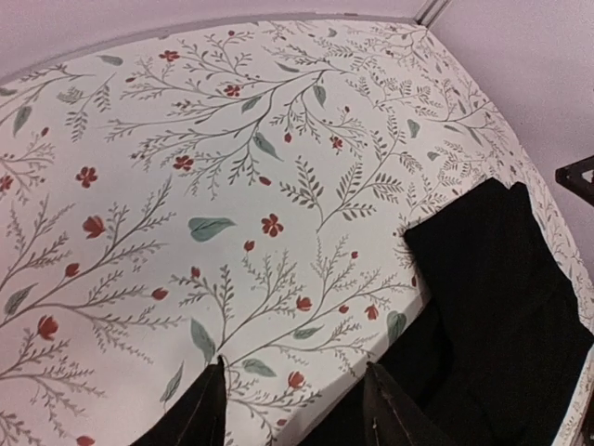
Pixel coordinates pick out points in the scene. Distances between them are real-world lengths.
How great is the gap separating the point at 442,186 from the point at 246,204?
0.215 metres

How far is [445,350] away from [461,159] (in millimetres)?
238

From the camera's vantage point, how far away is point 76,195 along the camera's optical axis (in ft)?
0.610

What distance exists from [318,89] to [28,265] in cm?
29.9

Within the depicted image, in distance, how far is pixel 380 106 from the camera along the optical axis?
1.090 ft

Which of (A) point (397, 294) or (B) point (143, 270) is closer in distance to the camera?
(B) point (143, 270)

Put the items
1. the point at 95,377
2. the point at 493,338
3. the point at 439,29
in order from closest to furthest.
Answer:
the point at 95,377 → the point at 493,338 → the point at 439,29

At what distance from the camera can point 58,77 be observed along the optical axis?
0.212 meters

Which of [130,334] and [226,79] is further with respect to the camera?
[226,79]

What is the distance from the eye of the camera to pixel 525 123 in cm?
45.4

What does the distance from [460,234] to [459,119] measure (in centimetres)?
20.0

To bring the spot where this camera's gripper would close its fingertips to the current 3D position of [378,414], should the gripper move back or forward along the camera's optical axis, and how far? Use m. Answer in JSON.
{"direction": "back", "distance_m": 0.018}

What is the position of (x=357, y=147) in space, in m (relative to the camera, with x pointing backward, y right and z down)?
(-0.291, 0.060, -0.068)

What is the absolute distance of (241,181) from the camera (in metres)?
0.235

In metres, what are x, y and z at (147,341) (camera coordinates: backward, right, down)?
(-0.170, -0.090, 0.075)

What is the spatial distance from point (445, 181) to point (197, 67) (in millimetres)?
282

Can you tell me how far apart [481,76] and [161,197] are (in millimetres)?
594

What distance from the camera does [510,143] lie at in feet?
1.415

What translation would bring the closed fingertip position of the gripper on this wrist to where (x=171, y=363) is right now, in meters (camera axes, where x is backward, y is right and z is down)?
(-0.076, -0.075, 0.037)

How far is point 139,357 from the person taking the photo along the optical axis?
164 mm

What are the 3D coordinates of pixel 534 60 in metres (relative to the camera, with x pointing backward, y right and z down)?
(-0.397, 0.422, -0.277)

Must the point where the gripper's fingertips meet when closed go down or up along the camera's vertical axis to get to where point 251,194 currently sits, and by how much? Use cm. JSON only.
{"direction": "up", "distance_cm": 7.0}

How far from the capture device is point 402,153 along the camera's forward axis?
0.311m

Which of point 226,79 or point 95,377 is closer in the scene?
point 95,377

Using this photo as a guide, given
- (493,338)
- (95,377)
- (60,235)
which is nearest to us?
(95,377)

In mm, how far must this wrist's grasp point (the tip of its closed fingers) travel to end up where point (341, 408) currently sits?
123

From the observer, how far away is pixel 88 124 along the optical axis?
20.8 cm
